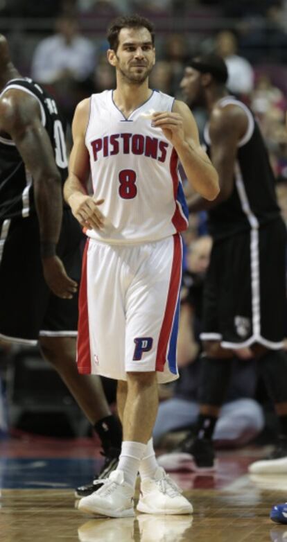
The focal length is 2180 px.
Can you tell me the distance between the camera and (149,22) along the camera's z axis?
10.2 metres

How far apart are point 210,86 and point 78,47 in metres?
16.6

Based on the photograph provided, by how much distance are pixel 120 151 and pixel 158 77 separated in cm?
1690

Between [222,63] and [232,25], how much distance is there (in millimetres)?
17029

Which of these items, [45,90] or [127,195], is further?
[45,90]

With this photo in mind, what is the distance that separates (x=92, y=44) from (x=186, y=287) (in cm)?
1465

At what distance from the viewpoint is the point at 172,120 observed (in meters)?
9.53

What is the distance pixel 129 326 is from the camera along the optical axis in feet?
32.5

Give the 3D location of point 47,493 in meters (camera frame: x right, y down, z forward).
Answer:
(-0.51, 1.18, 11.60)

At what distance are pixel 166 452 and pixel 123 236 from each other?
654 centimetres

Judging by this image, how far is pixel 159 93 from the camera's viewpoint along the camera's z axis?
33.9 ft

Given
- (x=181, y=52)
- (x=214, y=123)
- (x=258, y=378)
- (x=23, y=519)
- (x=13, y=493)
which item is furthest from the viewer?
(x=181, y=52)

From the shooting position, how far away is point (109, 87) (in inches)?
1082

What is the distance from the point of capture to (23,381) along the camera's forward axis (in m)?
18.6

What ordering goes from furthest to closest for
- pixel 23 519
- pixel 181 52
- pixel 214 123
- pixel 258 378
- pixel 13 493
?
pixel 181 52 → pixel 258 378 → pixel 214 123 → pixel 13 493 → pixel 23 519

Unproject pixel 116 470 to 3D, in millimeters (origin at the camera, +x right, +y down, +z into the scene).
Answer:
(-121, 902, 9859)

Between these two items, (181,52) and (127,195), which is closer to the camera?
(127,195)

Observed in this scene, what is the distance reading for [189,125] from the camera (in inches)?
397

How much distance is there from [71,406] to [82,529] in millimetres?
9210

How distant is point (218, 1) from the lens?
3322cm

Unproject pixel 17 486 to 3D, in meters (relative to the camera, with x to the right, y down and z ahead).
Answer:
(-0.71, 1.21, 12.23)

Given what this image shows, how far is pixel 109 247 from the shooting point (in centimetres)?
1016
